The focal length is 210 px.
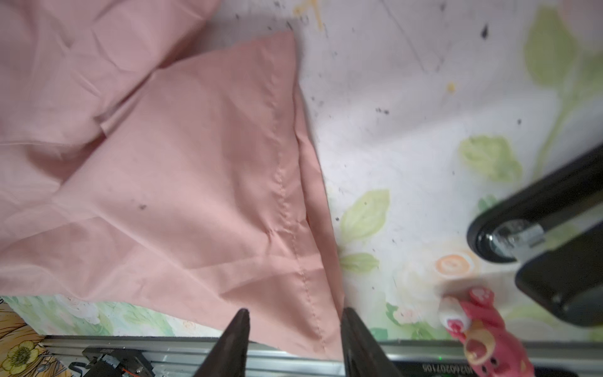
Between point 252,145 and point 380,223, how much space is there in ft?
0.38

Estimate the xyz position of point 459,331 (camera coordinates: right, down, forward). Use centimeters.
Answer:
(13.1, 9.9, 16.8)

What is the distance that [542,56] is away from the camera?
0.366ft

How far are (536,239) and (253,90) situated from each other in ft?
0.64

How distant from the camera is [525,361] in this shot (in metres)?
0.14

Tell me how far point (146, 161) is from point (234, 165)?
5.1 cm

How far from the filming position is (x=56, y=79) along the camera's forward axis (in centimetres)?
13.1

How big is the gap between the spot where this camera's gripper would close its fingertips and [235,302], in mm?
87

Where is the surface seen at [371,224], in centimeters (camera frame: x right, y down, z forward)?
(6.2, 1.9, 17.5)

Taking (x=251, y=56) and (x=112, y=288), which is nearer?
(x=251, y=56)

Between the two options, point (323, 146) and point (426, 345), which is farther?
point (426, 345)

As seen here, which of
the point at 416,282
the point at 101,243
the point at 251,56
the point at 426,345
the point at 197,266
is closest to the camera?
the point at 251,56

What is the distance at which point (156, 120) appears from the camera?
12.2cm

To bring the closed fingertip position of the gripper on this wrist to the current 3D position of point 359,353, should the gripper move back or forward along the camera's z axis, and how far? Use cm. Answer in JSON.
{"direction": "back", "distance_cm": 2.6}

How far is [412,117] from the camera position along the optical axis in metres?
0.14

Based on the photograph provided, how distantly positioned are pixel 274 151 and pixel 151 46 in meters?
0.09

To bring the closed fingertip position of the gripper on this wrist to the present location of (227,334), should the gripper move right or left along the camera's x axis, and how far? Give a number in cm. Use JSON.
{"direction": "left", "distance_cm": 2.3}

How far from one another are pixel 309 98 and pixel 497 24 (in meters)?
0.10

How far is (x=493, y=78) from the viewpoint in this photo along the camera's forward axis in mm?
120

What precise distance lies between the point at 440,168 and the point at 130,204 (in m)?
0.21

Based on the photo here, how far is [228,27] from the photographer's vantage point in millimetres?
142

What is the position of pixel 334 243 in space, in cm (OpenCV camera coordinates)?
(3.4, 3.7, 19.0)

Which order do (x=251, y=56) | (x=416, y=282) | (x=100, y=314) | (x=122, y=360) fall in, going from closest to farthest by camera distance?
(x=251, y=56) → (x=416, y=282) → (x=100, y=314) → (x=122, y=360)

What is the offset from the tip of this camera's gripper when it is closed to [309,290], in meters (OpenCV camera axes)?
(0.012, 0.021, 0.082)

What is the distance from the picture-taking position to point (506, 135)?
0.422 feet

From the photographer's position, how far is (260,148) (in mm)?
143

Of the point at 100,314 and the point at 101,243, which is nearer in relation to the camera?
the point at 101,243
